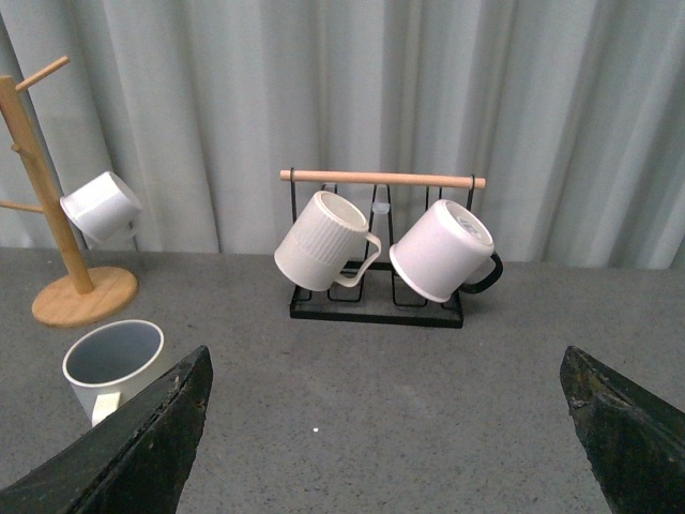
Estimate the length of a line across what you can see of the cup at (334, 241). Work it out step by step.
Real span ≈ 11.5 cm
Edges: (303, 287), (357, 209)
Span in pixels = √((357 − 303)² + (287 − 209)²) = 95 px
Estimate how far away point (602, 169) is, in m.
0.627
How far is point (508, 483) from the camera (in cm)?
36.7
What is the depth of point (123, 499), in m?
0.067
